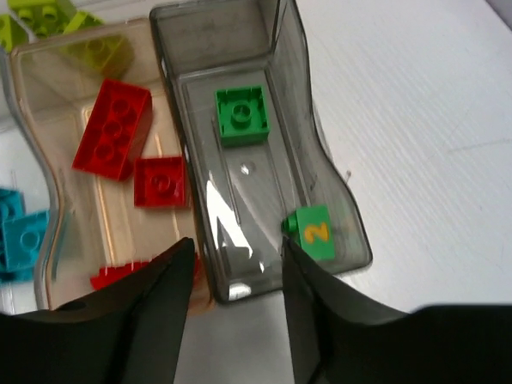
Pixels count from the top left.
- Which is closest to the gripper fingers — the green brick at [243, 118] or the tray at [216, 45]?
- the green brick
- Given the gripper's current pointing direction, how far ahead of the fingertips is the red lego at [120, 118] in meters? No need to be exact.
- 0.10 m
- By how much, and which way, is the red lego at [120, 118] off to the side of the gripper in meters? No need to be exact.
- left: 0.08 m
